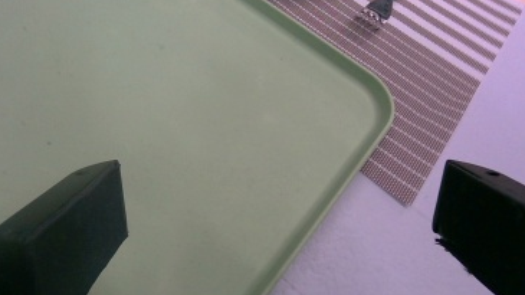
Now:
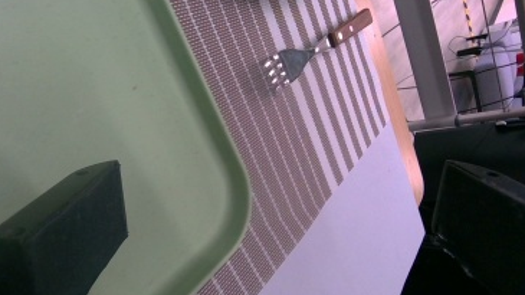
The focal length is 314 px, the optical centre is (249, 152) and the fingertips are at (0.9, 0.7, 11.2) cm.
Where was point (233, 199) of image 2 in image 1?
[375, 98]
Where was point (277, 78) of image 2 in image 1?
[374, 22]
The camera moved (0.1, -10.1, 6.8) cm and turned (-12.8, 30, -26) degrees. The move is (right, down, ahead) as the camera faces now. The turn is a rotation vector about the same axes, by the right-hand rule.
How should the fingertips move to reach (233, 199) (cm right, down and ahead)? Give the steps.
Match in image 1: (375, 98)
Lens distortion: small
With the camera's turn undone = (375, 98) rotated by (12.8, -30, 26) degrees = (237, 54)
Parallax in y = 54 − 199 = -145 px
Pixels from centre = 54 − 152 = -98 px
Depth = (focal length × move down − pixels from centre × move ahead) ÷ parallax = (314 × (-10.1) − (-98) × 6.8) ÷ (-145) = (-3171.4 − (-666.4)) ÷ (-145) = -2505 ÷ (-145) = 17.3 cm
Right of the camera = (x − centre x) × depth ÷ focal length = (233 − 249) × 17.3 ÷ 314 = -0.9 cm
Down from the camera = (y − centre y) × depth ÷ focal length = (199 − 152) × 17.3 ÷ 314 = 2.6 cm
Offset = (right, down, depth) − fingertips = (-0.9, 2.6, 17.3) − (0.9, 0.7, 11.2) = (-1.8, 1.9, 6.1) cm
Between the fingers? no
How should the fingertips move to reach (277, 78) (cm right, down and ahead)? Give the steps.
Match in image 1: (374, 22)
Lens distortion: small
With the camera's turn undone = (374, 22) rotated by (12.8, -30, 26) degrees = (271, -14)
Parallax in y = -14 − 78 = -92 px
Pixels from centre = -14 − 152 = -166 px
Depth = (focal length × move down − pixels from centre × move ahead) ÷ parallax = (314 × (-10.1) − (-166) × 6.8) ÷ (-92) = (-3171.4 − (-1128.8)) ÷ (-92) = -2042.6 ÷ (-92) = 22.2 cm
Right of the camera = (x − centre x) × depth ÷ focal length = (277 − 249) × 22.2 ÷ 314 = 2.0 cm
Down from the camera = (y − centre y) × depth ÷ focal length = (78 − 152) × 22.2 ÷ 314 = -5.2 cm
Offset = (right, down, depth) − fingertips = (2.0, -5.2, 22.2) − (0.9, 0.7, 11.2) = (1.1, -5.9, 11.0) cm
Between the fingers? no
